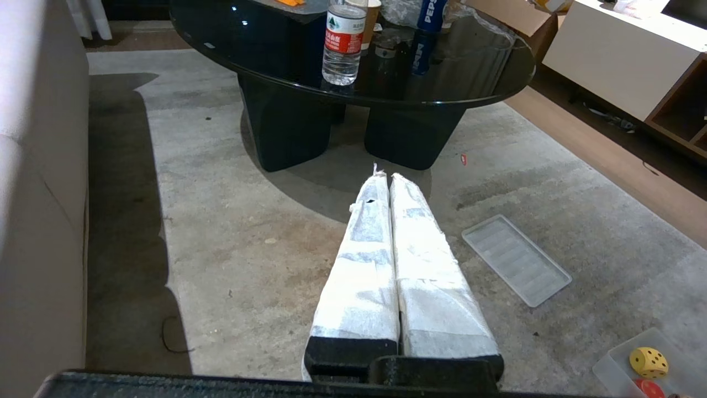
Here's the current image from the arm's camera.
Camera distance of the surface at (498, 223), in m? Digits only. 1.101
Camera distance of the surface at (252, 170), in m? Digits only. 1.107
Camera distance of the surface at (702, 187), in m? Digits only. 1.452
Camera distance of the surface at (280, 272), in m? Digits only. 0.866
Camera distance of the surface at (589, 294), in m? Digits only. 0.962
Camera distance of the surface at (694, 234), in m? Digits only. 1.226
